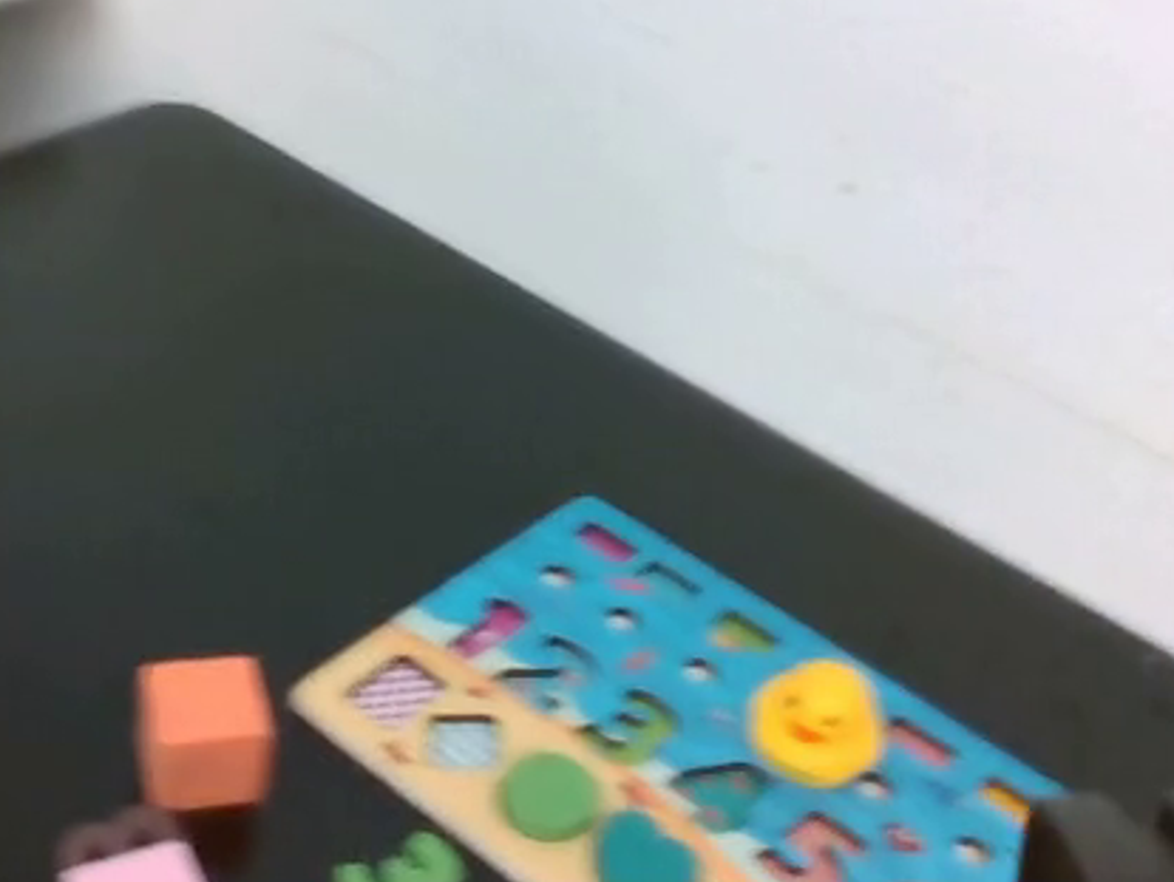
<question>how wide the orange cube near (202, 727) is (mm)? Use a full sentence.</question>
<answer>The width across the orange cube near (202, 727) works out to 45 millimetres.</answer>
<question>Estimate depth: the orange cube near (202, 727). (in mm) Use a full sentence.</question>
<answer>The distance between the lens and the orange cube near (202, 727) is 566 millimetres.</answer>
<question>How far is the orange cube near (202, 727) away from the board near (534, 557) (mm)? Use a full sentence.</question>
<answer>The real-world distance between the orange cube near (202, 727) and the board near (534, 557) is approximately 191 millimetres.</answer>
